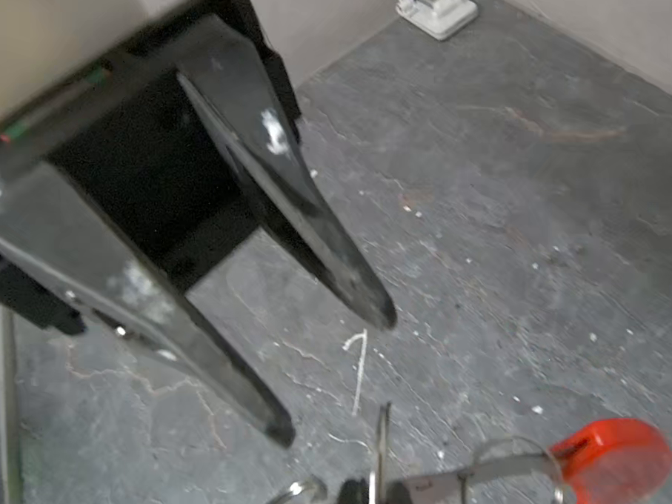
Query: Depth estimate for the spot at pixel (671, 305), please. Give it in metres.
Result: 0.363 meters from the camera.
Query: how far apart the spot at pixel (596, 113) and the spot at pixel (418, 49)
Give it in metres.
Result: It's about 0.244 meters.
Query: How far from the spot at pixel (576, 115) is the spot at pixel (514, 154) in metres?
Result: Looks like 0.075 meters.
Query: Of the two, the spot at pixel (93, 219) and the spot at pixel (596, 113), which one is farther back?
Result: Probably the spot at pixel (596, 113).
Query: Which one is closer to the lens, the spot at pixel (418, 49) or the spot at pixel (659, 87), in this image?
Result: the spot at pixel (659, 87)
